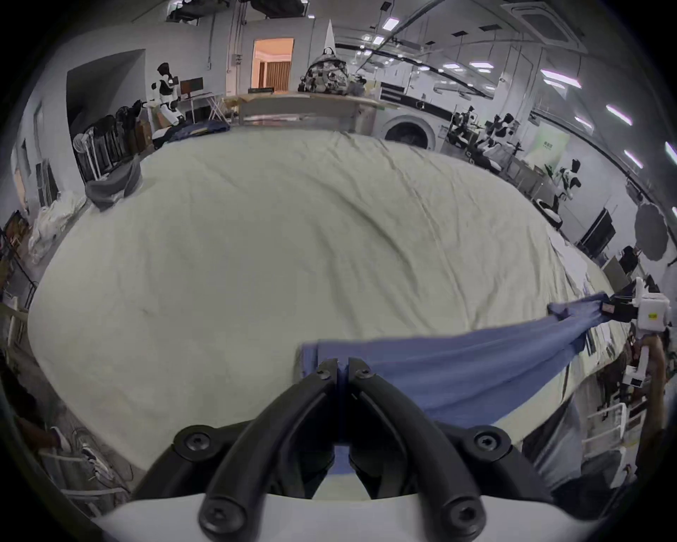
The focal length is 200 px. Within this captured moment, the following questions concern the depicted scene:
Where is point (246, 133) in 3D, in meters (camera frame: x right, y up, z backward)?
(-0.365, 0.549, -0.620)

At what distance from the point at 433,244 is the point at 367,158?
37.3 cm

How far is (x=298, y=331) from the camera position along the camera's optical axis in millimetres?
204

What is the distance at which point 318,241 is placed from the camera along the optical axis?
0.289m

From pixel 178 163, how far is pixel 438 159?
987 mm

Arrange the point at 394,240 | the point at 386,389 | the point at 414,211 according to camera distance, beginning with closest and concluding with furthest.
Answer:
the point at 386,389 < the point at 394,240 < the point at 414,211

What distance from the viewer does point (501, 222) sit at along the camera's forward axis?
475 mm

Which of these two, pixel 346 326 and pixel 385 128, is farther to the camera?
pixel 385 128

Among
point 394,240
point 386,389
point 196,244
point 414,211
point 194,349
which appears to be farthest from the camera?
point 414,211

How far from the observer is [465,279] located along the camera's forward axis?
11.74 inches

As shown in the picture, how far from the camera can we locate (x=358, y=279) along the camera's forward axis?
260mm

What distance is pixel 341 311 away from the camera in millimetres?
228

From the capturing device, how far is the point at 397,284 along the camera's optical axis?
10.50 inches

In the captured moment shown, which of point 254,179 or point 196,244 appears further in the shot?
point 254,179

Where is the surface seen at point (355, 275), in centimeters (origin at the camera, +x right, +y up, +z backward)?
(2.3, -0.5, -26.3)

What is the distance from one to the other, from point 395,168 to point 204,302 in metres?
0.580

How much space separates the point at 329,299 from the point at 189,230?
9.60 inches

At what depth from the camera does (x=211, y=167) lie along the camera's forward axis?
0.391 m

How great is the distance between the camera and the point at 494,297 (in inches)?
11.24

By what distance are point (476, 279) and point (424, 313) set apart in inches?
5.85

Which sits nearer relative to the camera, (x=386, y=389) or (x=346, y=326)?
(x=386, y=389)

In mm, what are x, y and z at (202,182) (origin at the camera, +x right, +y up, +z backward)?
(-292, 191, -342)

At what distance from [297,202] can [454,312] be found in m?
0.313
